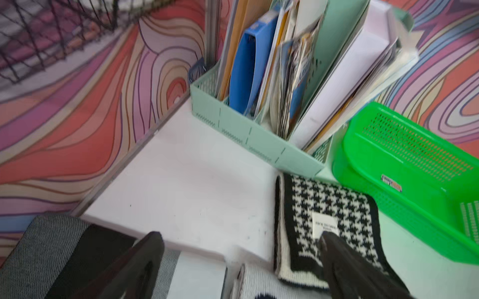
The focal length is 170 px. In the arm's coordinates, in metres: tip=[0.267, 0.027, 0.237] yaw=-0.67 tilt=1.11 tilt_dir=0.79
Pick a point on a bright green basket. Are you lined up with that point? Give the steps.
Bright green basket: at (389, 207)
Spot straight below the gripper: (212, 263)
Offset right in the image ~ 0.366 m
Offset up in the image ~ 0.096 m
Image right, in the arm's axes = (cos(yaw), sin(yaw)) = (cos(-0.67), sin(-0.67)) = (0.784, -0.621)
Image up, in the arm's axes = (-sin(yaw), cos(yaw)) = (0.621, 0.784)
Move = offset right * image right + offset up * image up = 0.366 * (0.784, -0.621) + 0.096 * (0.621, 0.784) = (0.347, -0.152) m
Target = tip + move = (0.267, 0.027) + (0.347, -0.152) = (0.614, -0.125) m
Distance to move = sqrt(0.347**2 + (-0.152)**2) = 0.379 m
Lined up (within 0.02 m)? 0.379 >= 0.02, so no
